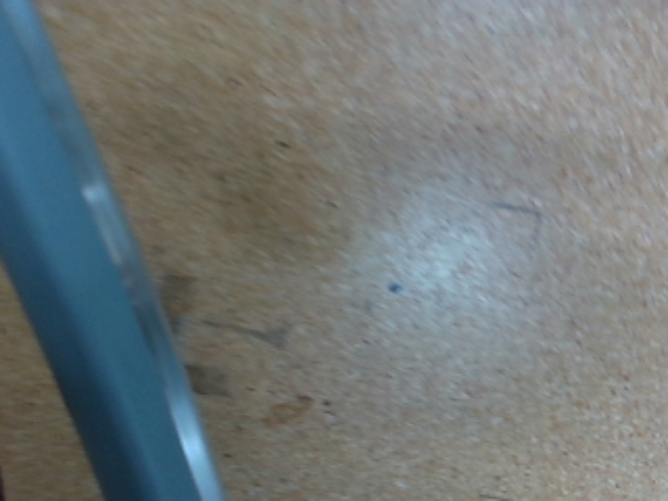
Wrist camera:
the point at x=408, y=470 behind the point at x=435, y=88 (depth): 3.9 centimetres.
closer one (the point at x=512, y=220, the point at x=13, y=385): The point at x=512, y=220.
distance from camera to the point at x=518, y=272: 20.4 centimetres.
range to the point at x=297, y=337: 21.7 centimetres.
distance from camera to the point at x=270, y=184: 20.2 centimetres.
